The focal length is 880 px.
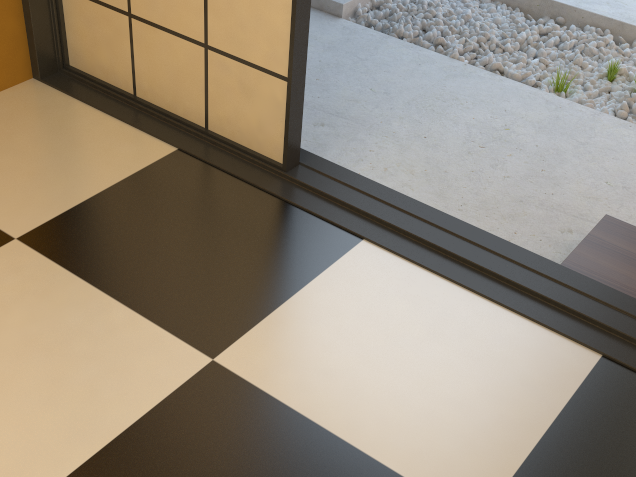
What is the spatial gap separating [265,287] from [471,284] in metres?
0.51

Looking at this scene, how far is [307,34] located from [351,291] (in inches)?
27.1

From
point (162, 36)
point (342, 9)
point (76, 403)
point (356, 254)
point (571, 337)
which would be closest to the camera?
point (76, 403)

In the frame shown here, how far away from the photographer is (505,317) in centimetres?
211

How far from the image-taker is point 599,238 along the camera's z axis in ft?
8.07

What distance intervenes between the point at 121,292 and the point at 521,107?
179cm

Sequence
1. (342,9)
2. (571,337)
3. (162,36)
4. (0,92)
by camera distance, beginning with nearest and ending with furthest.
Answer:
(571,337)
(162,36)
(0,92)
(342,9)

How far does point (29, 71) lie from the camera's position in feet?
9.43

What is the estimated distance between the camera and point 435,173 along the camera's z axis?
9.39 feet

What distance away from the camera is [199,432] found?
1.75 m

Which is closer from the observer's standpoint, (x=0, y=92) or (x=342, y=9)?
(x=0, y=92)

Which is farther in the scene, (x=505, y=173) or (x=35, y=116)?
(x=505, y=173)

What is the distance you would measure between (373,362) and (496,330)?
32 cm

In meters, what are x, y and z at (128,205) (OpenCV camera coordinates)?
(-0.51, -0.09, 2.36)

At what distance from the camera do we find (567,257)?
2379 mm

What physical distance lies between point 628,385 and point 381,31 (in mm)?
2259

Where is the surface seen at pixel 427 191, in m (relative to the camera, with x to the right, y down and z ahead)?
(0.34, -0.14, 2.77)

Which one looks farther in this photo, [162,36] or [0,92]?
[0,92]

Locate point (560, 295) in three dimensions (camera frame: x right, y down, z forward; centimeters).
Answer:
(59, 14, 217)

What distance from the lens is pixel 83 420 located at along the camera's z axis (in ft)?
5.75

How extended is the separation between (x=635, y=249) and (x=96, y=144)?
5.09 feet

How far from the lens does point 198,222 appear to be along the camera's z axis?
2.33 m

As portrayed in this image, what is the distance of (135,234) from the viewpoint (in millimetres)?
2264
